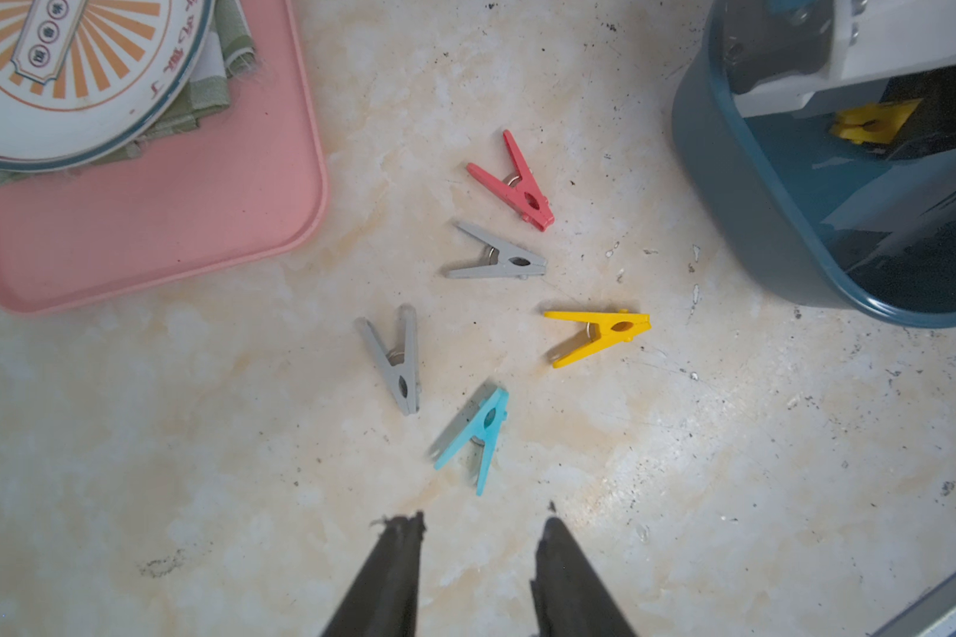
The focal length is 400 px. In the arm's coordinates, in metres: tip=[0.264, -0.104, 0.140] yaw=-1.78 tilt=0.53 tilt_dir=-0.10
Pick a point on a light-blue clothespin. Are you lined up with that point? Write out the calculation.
Light-blue clothespin: pixel (483, 426)
Where the gripper would land: (476, 415)
Error right in the image ≈ 0.003 m
Error up in the image ≈ -0.005 m
Image right, in the arm's axes = (cos(yaw), sin(yaw)) = (cos(-1.78), sin(-1.78)) = (-0.208, -0.978)
Image up, in the arm's axes = (-sin(yaw), cos(yaw)) = (0.978, -0.208)
Move = error right * image right + error up * image up = 0.003 * (-0.208, -0.978) + (-0.005) * (0.978, -0.208) = (-0.006, -0.002) m
Target = tip + move = (0.264, -0.104) + (-0.006, -0.002) = (0.258, -0.106) m
Distance to move = sqrt((-0.006)^2 + (-0.002)^2) = 0.006 m
Lined up (within 0.02 m)? 0.006 < 0.02, so yes
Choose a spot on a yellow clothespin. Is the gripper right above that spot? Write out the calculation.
Yellow clothespin: pixel (613, 328)
Where the gripper would land: (476, 415)
Error right in the image ≈ 0.075 m
Error up in the image ≈ 0.043 m
Image right, in the arm's axes = (cos(yaw), sin(yaw)) = (cos(-1.78), sin(-1.78)) = (-0.208, -0.978)
Image up, in the arm's axes = (-sin(yaw), cos(yaw)) = (0.978, -0.208)
Move = error right * image right + error up * image up = 0.075 * (-0.208, -0.978) + 0.043 * (0.978, -0.208) = (0.026, -0.082) m
Target = tip + move = (0.264, -0.104) + (0.026, -0.082) = (0.290, -0.186) m
Distance to move = sqrt(0.026^2 + (-0.082)^2) = 0.086 m
Lined up (within 0.02 m)? 0.086 >= 0.02, so no
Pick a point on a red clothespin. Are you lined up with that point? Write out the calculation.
Red clothespin: pixel (523, 196)
Where the gripper would land: (476, 415)
Error right in the image ≈ 0.027 m
Error up in the image ≈ 0.111 m
Image right, in the arm's axes = (cos(yaw), sin(yaw)) = (cos(-1.78), sin(-1.78)) = (-0.208, -0.978)
Image up, in the arm's axes = (-sin(yaw), cos(yaw)) = (0.978, -0.208)
Move = error right * image right + error up * image up = 0.027 * (-0.208, -0.978) + 0.111 * (0.978, -0.208) = (0.103, -0.049) m
Target = tip + move = (0.264, -0.104) + (0.103, -0.049) = (0.367, -0.153) m
Distance to move = sqrt(0.103^2 + (-0.049)^2) = 0.114 m
Lined up (within 0.02 m)? 0.114 >= 0.02, so no
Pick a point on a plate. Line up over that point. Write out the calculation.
Plate: pixel (46, 28)
Where the gripper would land: (476, 415)
Error right in the image ≈ -0.245 m
Error up in the image ≈ 0.207 m
Image right, in the arm's axes = (cos(yaw), sin(yaw)) = (cos(-1.78), sin(-1.78)) = (-0.208, -0.978)
Image up, in the arm's axes = (-sin(yaw), cos(yaw)) = (0.978, -0.208)
Move = error right * image right + error up * image up = -0.245 * (-0.208, -0.978) + 0.207 * (0.978, -0.208) = (0.253, 0.197) m
Target = tip + move = (0.264, -0.104) + (0.253, 0.197) = (0.517, 0.093) m
Distance to move = sqrt(0.253^2 + 0.197^2) = 0.321 m
Lined up already (within 0.02 m)? 0.321 >= 0.02, so no
